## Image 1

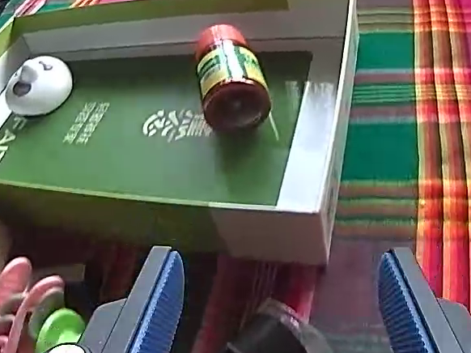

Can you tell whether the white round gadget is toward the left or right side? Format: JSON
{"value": "left"}
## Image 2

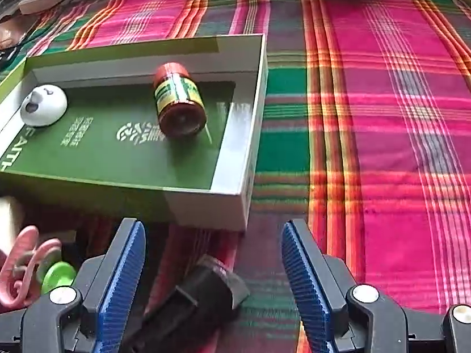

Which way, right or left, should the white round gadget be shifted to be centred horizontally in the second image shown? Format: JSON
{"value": "right"}
